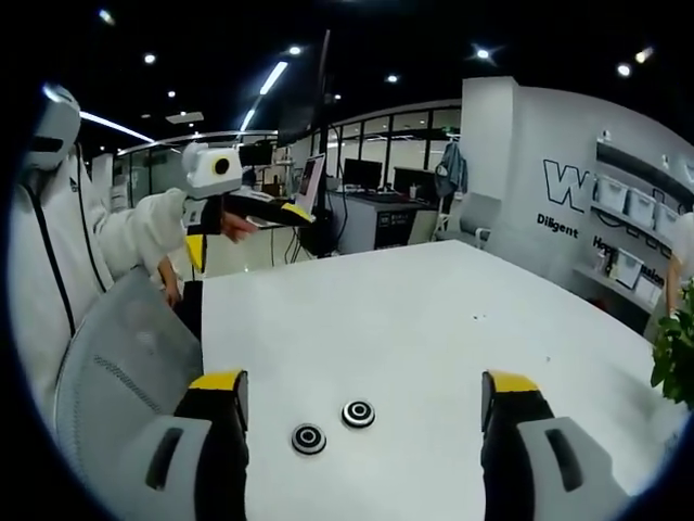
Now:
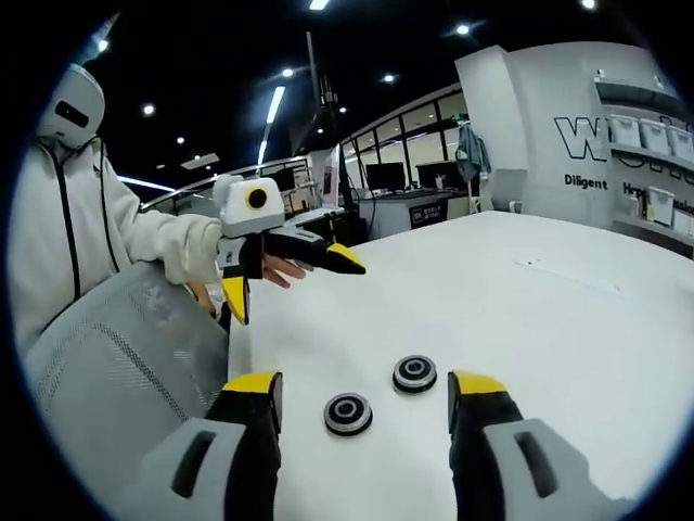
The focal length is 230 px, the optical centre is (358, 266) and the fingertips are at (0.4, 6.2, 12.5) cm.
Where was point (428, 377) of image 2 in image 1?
[369, 418]
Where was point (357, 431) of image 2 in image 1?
[316, 452]
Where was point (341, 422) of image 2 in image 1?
[304, 445]
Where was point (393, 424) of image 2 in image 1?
[341, 450]
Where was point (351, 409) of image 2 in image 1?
[312, 437]
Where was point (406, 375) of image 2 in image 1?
[352, 415]
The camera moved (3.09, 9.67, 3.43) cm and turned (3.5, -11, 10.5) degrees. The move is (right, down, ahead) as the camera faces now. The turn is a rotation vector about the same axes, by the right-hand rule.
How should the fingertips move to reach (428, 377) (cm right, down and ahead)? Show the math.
Match in image 1: (369, 418)
Lens distortion: too large to triangulate
Depth ~ 19.1 cm
Right of the camera ~ 6.6 cm
Down from the camera ~ 10.3 cm
From the fingertips = (right, down, depth) - fingertips = (6.6, 10.3, 19.1) - (0.4, 6.2, 12.5) = (6.2, 4.1, 6.6) cm
Is that point where the fingertips would close? no
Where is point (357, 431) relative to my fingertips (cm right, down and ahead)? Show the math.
Match in image 1: (316, 452)
Lens distortion: too large to triangulate
Depth ~ 15.7 cm
Right of the camera ~ -0.1 cm
Down from the camera ~ 13.9 cm
From the fingertips = (right, down, depth) - fingertips = (-0.1, 13.9, 15.7) - (0.4, 6.2, 12.5) = (-0.5, 7.7, 3.2) cm
Is that point where the fingertips would close? no
